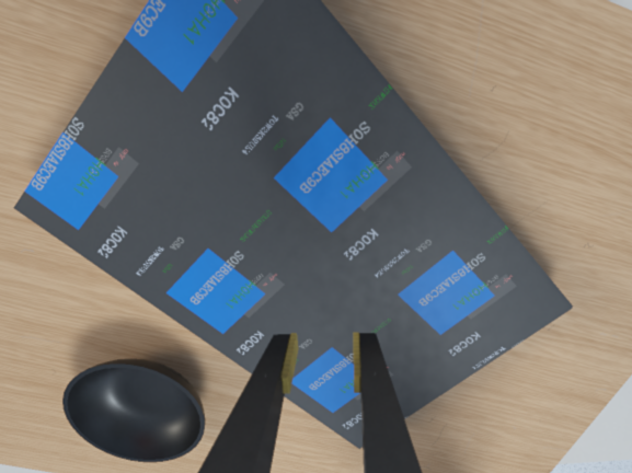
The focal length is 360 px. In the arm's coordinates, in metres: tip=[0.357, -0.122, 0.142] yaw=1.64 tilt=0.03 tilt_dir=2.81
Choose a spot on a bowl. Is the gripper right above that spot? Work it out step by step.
Bowl: at (135, 410)
Where the gripper would land: (331, 264)
Error right in the image: about -0.149 m
Error up in the image: about -0.127 m
Image right, in the arm's axes = (cos(yaw), sin(yaw)) = (cos(1.64), sin(1.64)) = (-0.069, 0.998)
Image up, in the arm's axes = (-sin(yaw), cos(yaw)) = (-0.998, -0.069)
Move = error right * image right + error up * image up = -0.149 * (-0.069, 0.998) + (-0.127) * (-0.998, -0.069) = (0.137, -0.140) m
Goal = tip + move = (0.357, -0.122) + (0.137, -0.140) = (0.494, -0.262) m
Distance to move = sqrt(0.137^2 + (-0.140)^2) = 0.196 m
Lined up (within 0.02 m)? 0.196 >= 0.02, so no
